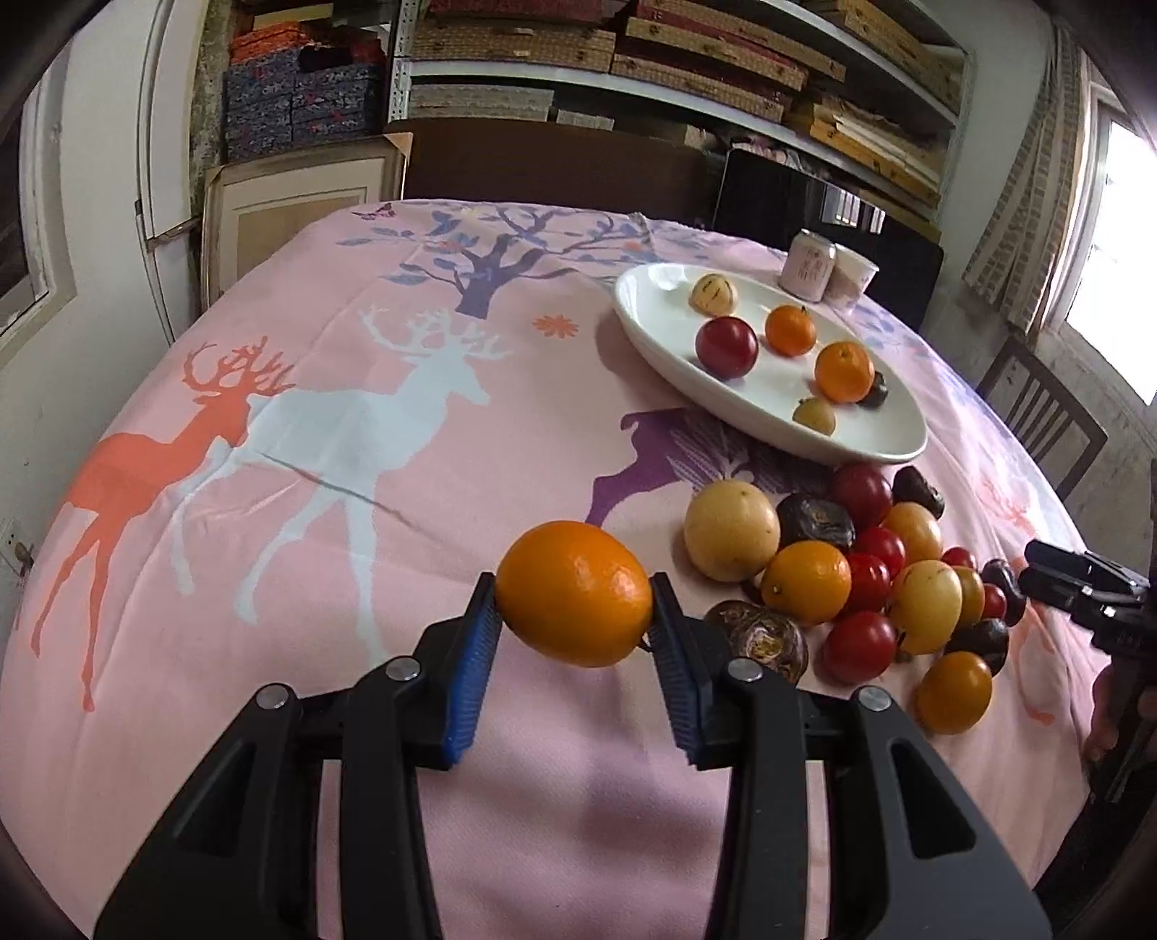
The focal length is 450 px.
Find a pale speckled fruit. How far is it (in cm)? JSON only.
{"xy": [732, 523], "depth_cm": 15.7}
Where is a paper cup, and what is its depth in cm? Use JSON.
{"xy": [853, 272], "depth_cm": 46.8}
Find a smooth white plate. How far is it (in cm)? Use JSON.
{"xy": [656, 314], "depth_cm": 32.2}
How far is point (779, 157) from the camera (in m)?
1.012
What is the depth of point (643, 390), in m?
0.264
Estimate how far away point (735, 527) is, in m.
0.157
